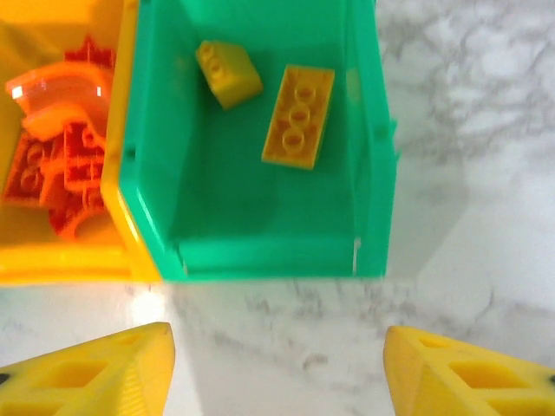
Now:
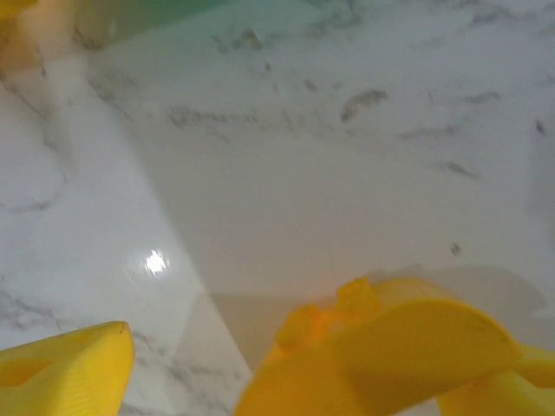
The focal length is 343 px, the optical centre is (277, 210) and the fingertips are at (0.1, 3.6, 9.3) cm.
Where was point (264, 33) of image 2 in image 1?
[273, 305]
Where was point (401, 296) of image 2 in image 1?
out of view
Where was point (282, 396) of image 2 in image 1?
out of view
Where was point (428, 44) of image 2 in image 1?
[352, 340]
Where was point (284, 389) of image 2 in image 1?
out of view
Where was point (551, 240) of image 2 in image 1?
out of view
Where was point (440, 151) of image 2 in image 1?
[348, 400]
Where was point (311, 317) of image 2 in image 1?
out of view
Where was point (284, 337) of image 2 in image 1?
out of view
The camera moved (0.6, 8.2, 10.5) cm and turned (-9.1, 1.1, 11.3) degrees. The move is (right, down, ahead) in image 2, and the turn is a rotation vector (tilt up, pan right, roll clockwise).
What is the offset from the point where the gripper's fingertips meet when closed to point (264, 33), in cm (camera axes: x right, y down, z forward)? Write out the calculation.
Same point in image 1: (273, 305)
Lens distortion: small
Without the rotation = (273, 305) rotated by (9.1, -1.1, -11.3) degrees = (280, 248)
Parallax in y = 248 − 33 = 215 px
Pixels from centre = 248 − 210 = 38 px
Depth = (focal length × move down − pixels from centre × move ahead) / parallax = (343 × 8.2 − 38 × 10.5) / 215 = (2812.6 − 399) / 215 = 2413.6 / 215 = 11.2 cm
Right of the camera = (x − centre x) × depth / focal length = (264 − 277) × 11.2 / 343 = -0.4 cm
Down from the camera = (y − centre y) × depth / focal length = (33 − 210) × 11.2 / 343 = -5.8 cm
Offset = (right, down, depth) − fingertips = (-0.4, -5.8, 11.2) − (0.1, 3.6, 9.3) = (-0.5, -9.4, 1.9) cm
Between the fingers? no
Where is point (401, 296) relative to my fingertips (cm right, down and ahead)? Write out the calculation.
Same point in image 1: out of view, so can't triangulate
Depth ≈ 7.7 cm
Right of the camera = (x − centre x) × depth / focal length = (401 − 277) × 7.7 / 343 = 2.8 cm
Down from the camera = (y − centre y) × depth / focal length = (296 − 210) × 7.7 / 343 = 1.9 cm
Offset = (right, down, depth) − fingertips = (2.8, 1.9, 7.7) − (0.1, 3.6, 9.3) = (2.7, -1.7, -1.6) cm
Between the fingers? no
